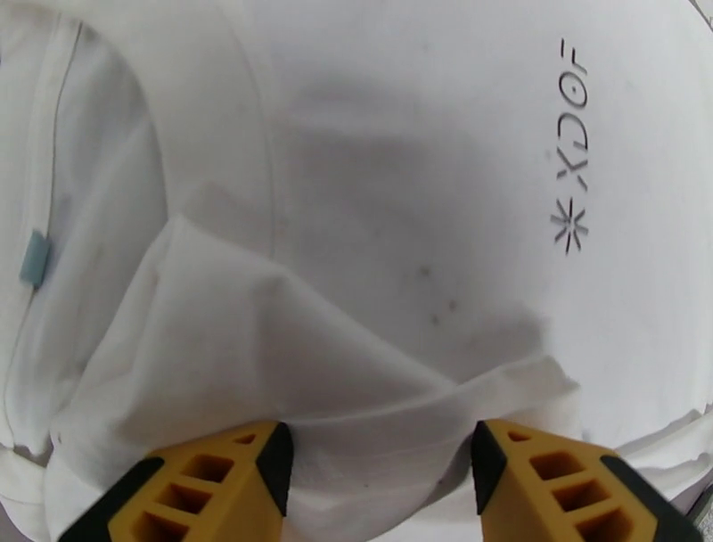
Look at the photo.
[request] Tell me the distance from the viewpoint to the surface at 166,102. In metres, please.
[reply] 0.076 metres.
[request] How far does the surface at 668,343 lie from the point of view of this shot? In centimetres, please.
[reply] Somewhere near 14.4 centimetres.
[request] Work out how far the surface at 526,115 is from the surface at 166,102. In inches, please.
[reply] 4.2 inches
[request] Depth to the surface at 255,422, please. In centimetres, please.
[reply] It's roughly 8.6 centimetres from the lens.
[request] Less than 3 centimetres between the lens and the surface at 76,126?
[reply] no
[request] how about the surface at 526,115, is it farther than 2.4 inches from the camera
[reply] yes
